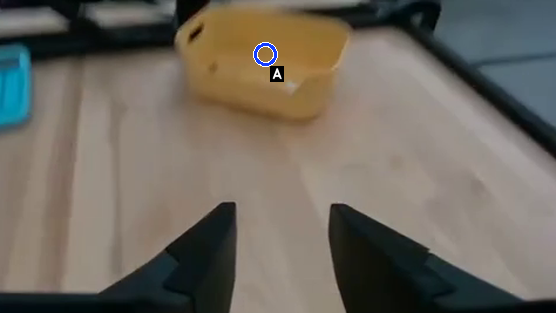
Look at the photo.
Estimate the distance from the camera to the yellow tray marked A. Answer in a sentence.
Measured from the camera, the yellow tray marked A is 543 millimeters away.
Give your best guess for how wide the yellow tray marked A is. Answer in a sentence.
In reality, the yellow tray marked A is 207 millimeters wide.
